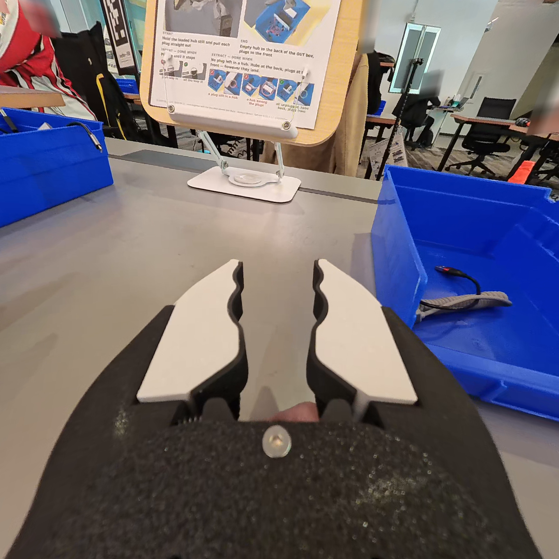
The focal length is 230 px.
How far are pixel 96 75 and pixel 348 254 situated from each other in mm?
1632

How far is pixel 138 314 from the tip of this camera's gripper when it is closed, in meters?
0.16

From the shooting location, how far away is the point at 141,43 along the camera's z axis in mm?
4767

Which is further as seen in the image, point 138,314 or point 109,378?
point 138,314

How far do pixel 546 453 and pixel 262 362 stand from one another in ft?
0.68

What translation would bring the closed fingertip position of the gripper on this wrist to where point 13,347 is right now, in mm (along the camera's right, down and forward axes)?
(-212, 64, 45)

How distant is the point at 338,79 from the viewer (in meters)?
0.35

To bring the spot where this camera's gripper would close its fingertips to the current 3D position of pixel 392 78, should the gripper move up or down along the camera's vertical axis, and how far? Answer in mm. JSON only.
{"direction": "up", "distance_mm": 1258}

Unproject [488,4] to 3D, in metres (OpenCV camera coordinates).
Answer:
(3.727, -4.918, 4.190)

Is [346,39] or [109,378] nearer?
[109,378]

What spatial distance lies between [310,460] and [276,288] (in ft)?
0.73

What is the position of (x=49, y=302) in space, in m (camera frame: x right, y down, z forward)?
(-0.222, 0.022, 0.227)

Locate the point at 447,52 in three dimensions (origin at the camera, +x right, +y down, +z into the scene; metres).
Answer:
(3.316, -4.489, 4.633)

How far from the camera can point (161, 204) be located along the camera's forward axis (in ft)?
1.35

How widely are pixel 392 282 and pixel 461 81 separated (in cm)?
718.3

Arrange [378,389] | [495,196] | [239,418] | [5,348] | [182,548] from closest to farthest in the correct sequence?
[182,548] < [378,389] < [239,418] < [5,348] < [495,196]

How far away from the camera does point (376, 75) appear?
1.53m

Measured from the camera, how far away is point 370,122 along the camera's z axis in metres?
1.92

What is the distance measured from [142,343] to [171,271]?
21.9 cm

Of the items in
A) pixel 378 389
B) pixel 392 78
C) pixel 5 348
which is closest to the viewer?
pixel 378 389

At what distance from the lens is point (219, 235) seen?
347 mm

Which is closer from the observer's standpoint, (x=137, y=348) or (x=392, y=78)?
(x=137, y=348)

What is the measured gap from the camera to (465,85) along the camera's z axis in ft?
16.32

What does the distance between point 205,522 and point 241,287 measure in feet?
0.29

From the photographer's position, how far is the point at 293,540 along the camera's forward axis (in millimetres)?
38

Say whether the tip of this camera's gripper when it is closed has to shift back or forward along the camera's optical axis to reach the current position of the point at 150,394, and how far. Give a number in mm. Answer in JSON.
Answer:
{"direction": "back", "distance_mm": 82}

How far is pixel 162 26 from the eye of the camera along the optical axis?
14.78 inches
